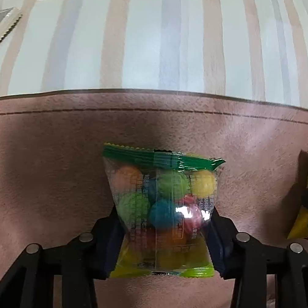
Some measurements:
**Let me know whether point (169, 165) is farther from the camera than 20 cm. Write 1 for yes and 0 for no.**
0

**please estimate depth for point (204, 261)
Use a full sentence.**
Relative to the camera, point (204, 261) sits at a depth of 8.6 cm.

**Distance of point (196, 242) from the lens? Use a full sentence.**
From the lens, point (196, 242) is about 8.7 cm away.

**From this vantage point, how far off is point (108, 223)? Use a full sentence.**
Judging by eye, point (108, 223) is 8.9 cm from the camera.

